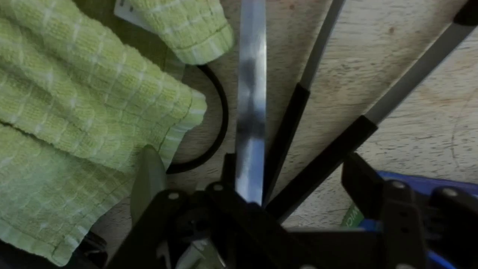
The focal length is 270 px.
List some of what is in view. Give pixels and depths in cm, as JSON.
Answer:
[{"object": "slim utensil", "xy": [300, 97], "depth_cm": 17.6}, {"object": "green towel", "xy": [112, 97], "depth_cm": 14.1}, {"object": "shiny strip", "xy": [251, 93], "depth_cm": 14.9}]

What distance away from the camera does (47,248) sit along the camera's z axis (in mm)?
160

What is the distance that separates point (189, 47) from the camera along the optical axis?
13.3 centimetres

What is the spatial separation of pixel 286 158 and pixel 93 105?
5.18 inches

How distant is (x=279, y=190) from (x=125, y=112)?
0.13 meters

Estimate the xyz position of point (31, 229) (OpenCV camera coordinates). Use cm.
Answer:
(-11.8, 5.2, 15.4)

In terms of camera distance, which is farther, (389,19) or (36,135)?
(389,19)

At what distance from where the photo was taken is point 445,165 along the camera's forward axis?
0.22m

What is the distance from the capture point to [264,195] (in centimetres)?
20.2

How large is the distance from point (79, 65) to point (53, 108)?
3.1cm

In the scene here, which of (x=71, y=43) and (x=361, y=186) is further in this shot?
(x=361, y=186)

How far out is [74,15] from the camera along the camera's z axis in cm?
11.0

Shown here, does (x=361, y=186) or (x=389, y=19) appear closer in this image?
(x=361, y=186)

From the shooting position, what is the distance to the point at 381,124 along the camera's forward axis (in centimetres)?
20.0

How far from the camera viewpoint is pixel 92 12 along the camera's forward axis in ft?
0.41

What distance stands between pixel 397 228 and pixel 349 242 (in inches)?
0.60

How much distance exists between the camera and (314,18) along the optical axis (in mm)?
162

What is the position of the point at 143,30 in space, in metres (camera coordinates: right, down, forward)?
(-0.050, -0.055, 0.142)
